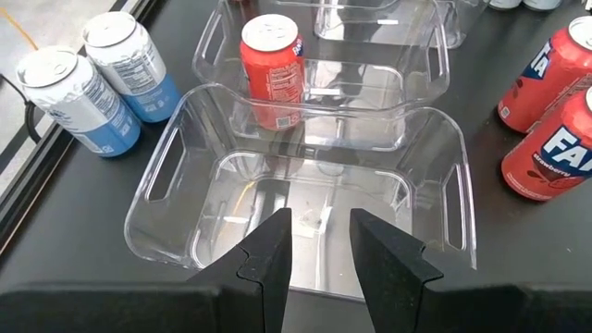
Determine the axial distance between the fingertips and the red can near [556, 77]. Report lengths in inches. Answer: The red can near [556, 77]: 8.7 in.
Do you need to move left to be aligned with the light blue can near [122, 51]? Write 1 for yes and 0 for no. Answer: 1
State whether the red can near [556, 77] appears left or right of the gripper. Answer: For the red can near [556, 77], it's right.
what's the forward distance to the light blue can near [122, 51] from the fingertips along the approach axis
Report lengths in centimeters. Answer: Around 22.7 cm to go.
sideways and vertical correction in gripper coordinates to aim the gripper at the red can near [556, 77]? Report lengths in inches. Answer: You'd move 9.9 in to the right and 1.6 in up.
